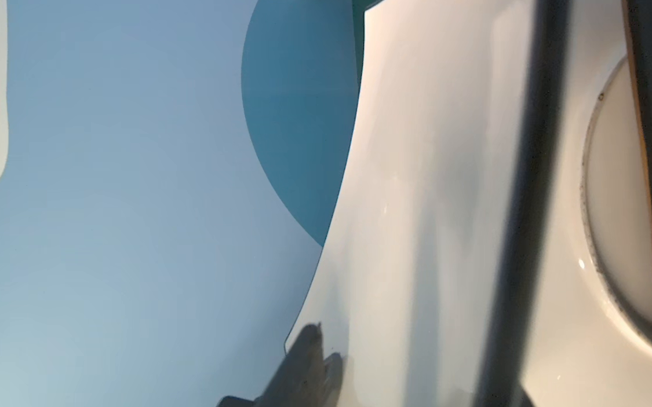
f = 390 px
Where along the depth axis is point [616, 227], counting from the camera? (Unit: centimetres) Just the number. Answer: 15.8
point [6, 331] or point [600, 259] nearer to camera Answer: point [600, 259]
Please estimate how far point [600, 259] lies from point [609, 261]. (Unit: centimetres) Just the number. Answer: 0.4
Please tell me the depth of point [326, 141] as seen from the camera. (Unit: centimetres) Just the number. Answer: 77.0
Distance from point [150, 340] to point [6, 331]? (Unit: centimetres) Just the number. Answer: 17.2
How far apart, point to point, are point [326, 141] and point [256, 278]? (Unit: centimetres) Just the number. Answer: 26.2
